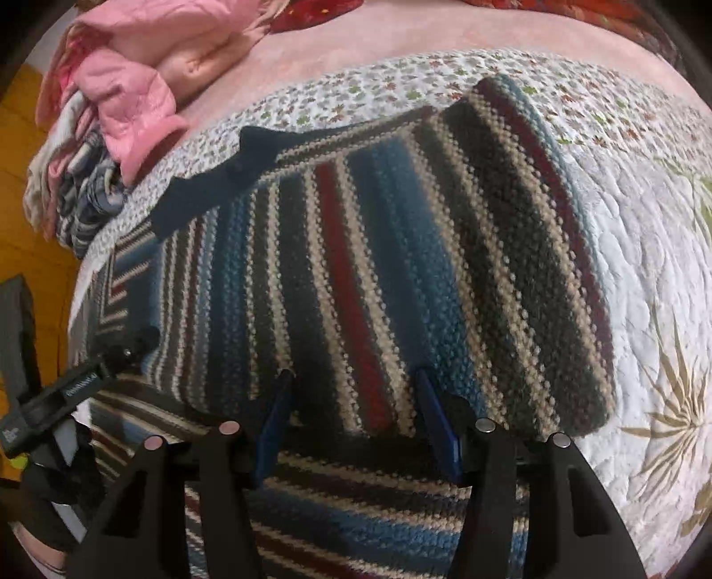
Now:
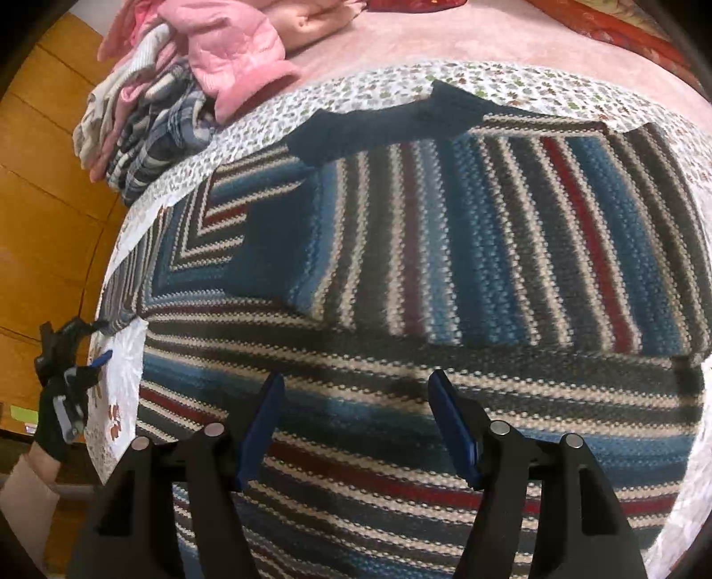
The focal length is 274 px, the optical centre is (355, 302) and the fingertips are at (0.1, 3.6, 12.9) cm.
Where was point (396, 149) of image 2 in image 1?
[193, 226]
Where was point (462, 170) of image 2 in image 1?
[229, 238]
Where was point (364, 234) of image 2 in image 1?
[171, 314]
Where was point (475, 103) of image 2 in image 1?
[275, 142]
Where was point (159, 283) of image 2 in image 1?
[90, 347]
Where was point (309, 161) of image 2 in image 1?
[159, 236]
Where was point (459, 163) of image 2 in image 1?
[229, 230]
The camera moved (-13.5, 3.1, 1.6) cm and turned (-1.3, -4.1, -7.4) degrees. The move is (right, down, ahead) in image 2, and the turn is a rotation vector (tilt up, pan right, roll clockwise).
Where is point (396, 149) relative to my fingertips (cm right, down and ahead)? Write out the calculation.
In image 1: (193, 226)
Lens distortion: too large to triangulate
Depth by eye ≈ 17.4 cm
Right of the camera ≈ 3.0 cm
Down from the camera ≈ -11.0 cm
From the fingertips = (right, down, depth) - fingertips = (3.0, -11.0, 17.4) - (0.1, 3.6, 12.9) = (2.9, -14.6, 4.5) cm
Between the fingers? no
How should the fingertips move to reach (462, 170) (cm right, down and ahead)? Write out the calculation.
In image 1: (229, 238)
Lens distortion: too large to triangulate
Depth by eye ≈ 15.3 cm
Right of the camera ≈ 7.0 cm
Down from the camera ≈ -8.6 cm
From the fingertips = (right, down, depth) - fingertips = (7.0, -8.6, 15.3) - (0.1, 3.6, 12.9) = (6.9, -12.2, 2.4) cm
Between the fingers? no
